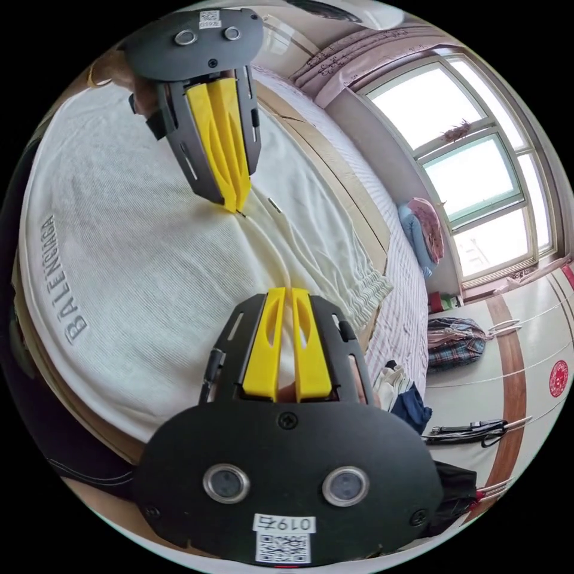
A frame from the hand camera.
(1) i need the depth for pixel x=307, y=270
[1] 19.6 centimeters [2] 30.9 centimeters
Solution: [2]
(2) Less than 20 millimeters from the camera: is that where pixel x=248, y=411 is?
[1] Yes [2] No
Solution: [2]
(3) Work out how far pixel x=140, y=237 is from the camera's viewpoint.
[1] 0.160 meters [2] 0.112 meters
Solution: [1]
